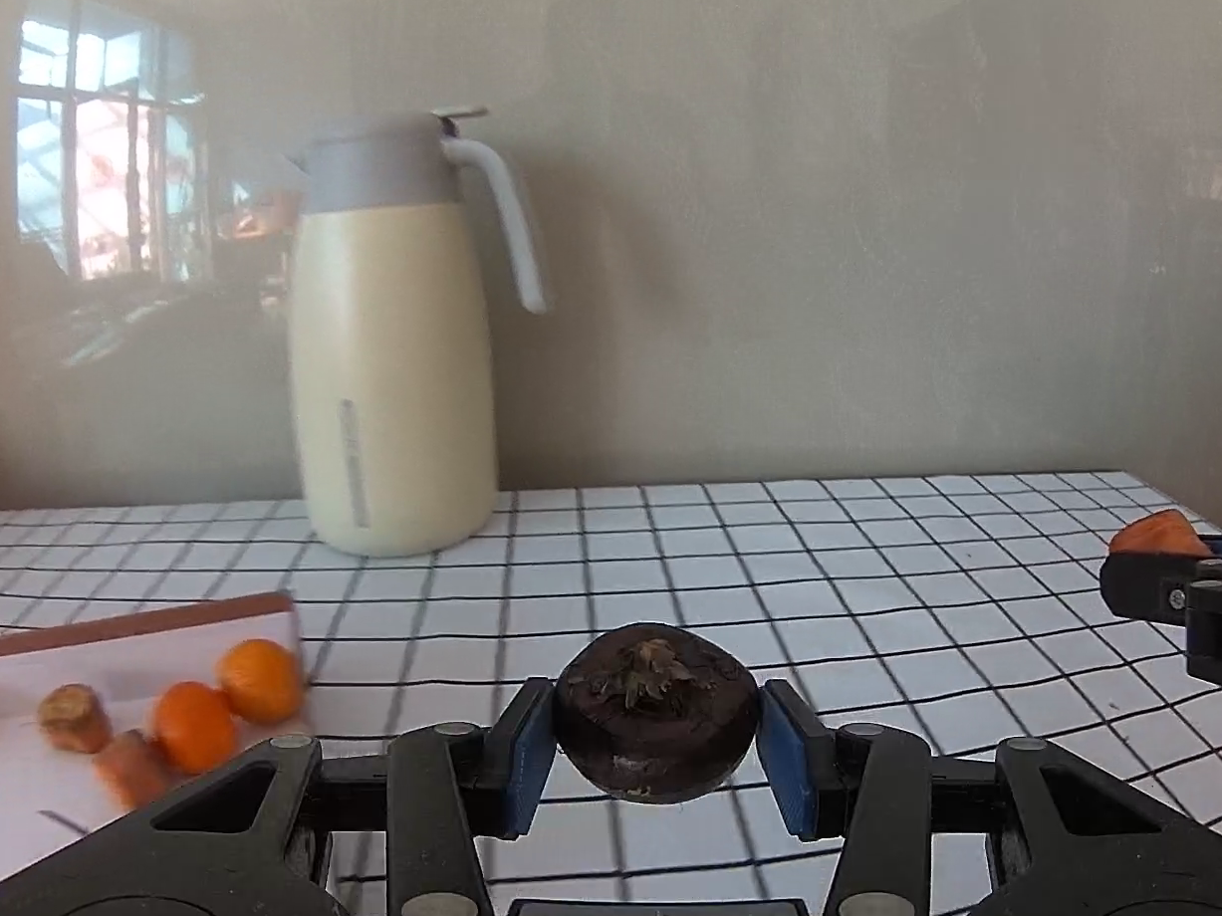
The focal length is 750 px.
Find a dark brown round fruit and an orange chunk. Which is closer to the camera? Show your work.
Dark brown round fruit: pixel (657, 712), depth ≈ 13.5 cm
Orange chunk: pixel (1158, 535), depth ≈ 17.7 cm
Compare the depths: 13.5 < 17.7
Answer: dark brown round fruit
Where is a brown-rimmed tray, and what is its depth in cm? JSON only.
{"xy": [93, 632], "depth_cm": 27.7}
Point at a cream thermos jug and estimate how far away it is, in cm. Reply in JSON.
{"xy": [391, 358], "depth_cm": 40.7}
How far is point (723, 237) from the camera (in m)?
0.540
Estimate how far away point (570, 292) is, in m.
0.542
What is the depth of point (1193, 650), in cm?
12.0
